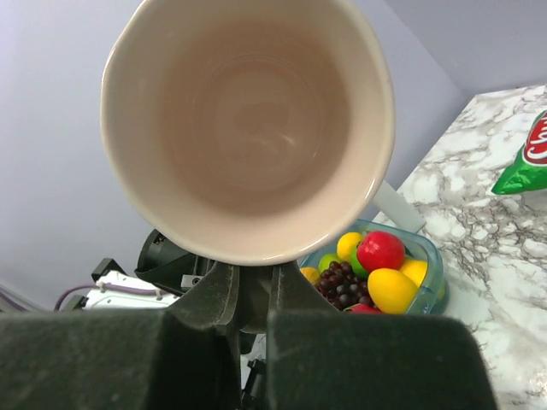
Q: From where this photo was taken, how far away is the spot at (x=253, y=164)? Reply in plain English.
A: Along the camera's viewing axis, the spot at (x=253, y=164) is 16.3 cm out.
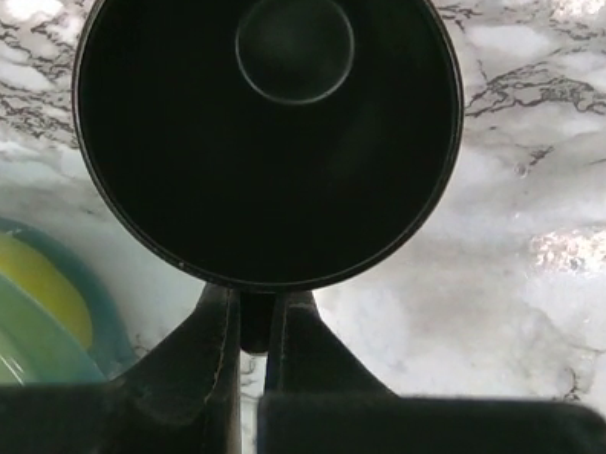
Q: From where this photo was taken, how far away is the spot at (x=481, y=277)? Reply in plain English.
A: Along the camera's viewing axis, the spot at (x=481, y=277) is 19.5 cm out.
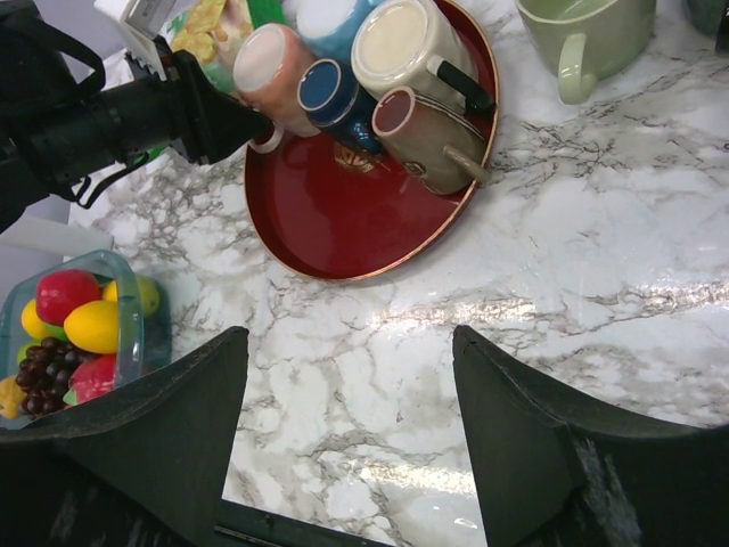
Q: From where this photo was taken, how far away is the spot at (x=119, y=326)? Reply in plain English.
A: Along the camera's viewing axis, the spot at (x=119, y=326) is 51.5 cm out.
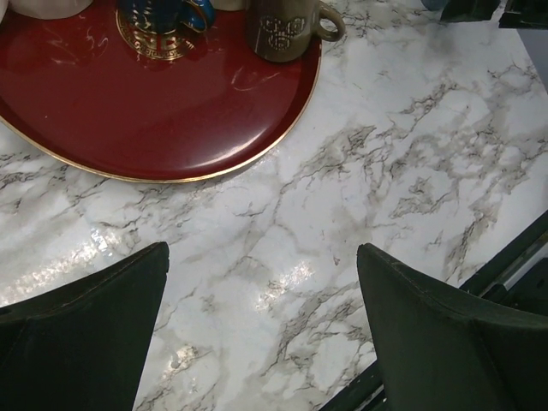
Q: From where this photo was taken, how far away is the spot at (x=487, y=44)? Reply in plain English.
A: Along the camera's viewing axis, the spot at (x=487, y=44) is 44.2 cm out.
